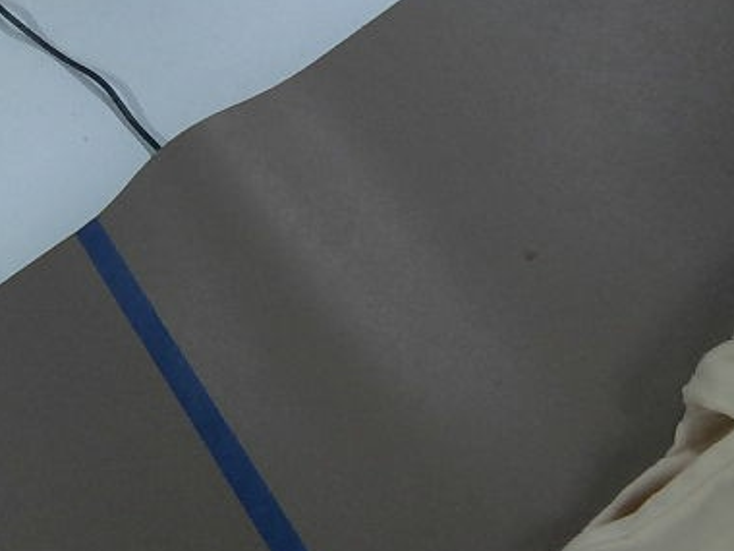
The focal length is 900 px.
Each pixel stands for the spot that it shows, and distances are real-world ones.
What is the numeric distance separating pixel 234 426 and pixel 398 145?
11.4 centimetres

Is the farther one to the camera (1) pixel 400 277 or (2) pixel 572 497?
(1) pixel 400 277

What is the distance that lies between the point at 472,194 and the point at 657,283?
6.9 cm

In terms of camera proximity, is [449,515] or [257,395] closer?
[449,515]

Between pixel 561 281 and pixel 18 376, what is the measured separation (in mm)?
193

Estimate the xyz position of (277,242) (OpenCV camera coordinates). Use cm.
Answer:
(-3.2, -1.2, 32.1)

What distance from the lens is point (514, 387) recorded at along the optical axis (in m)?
0.285

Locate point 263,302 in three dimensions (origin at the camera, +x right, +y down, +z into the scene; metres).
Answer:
(-0.036, 0.009, 0.314)

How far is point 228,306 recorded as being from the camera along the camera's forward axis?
31.6cm

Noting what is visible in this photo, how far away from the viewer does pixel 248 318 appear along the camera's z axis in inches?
12.32

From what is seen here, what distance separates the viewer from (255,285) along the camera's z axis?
316 millimetres

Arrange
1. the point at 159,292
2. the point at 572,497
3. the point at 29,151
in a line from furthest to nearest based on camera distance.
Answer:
the point at 29,151, the point at 159,292, the point at 572,497

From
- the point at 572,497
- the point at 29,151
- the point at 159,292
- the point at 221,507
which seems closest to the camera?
the point at 572,497

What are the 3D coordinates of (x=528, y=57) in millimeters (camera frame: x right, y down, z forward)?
(59, -80, 326)

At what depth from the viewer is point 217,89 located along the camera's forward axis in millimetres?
465

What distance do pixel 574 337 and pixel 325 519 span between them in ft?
0.321

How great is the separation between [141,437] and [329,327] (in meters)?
0.073

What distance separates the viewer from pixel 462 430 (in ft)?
0.932

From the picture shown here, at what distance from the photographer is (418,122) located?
32.6cm

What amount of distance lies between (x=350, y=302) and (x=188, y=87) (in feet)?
0.698

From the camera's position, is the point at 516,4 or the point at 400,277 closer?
the point at 400,277

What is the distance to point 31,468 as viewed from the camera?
1.016 feet

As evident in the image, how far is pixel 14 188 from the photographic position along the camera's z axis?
1.537 feet
